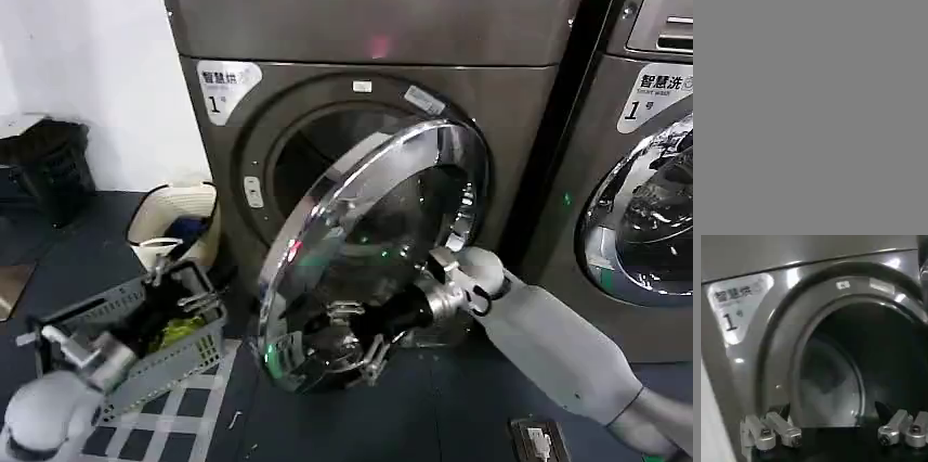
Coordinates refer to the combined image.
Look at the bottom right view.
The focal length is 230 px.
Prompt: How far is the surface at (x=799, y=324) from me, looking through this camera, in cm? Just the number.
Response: 46.4

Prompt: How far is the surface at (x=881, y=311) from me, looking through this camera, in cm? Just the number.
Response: 58.3

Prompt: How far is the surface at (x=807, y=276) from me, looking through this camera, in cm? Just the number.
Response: 49.5

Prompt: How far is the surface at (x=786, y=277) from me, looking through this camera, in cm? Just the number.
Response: 47.8

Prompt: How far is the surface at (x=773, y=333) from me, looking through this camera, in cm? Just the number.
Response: 43.8

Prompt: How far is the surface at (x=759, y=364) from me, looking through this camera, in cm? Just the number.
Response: 42.5

